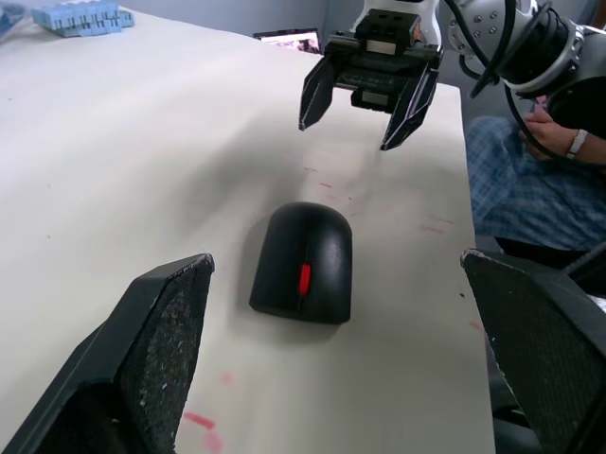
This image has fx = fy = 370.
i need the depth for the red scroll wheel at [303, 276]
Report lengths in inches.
Approx. 8.3 in

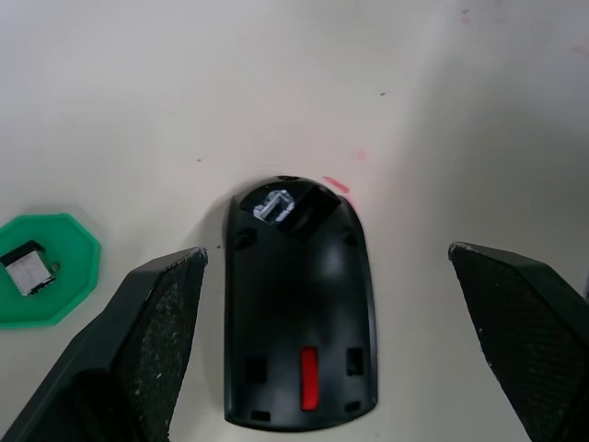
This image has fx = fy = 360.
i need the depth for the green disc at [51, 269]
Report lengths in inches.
Approx. 5.6 in

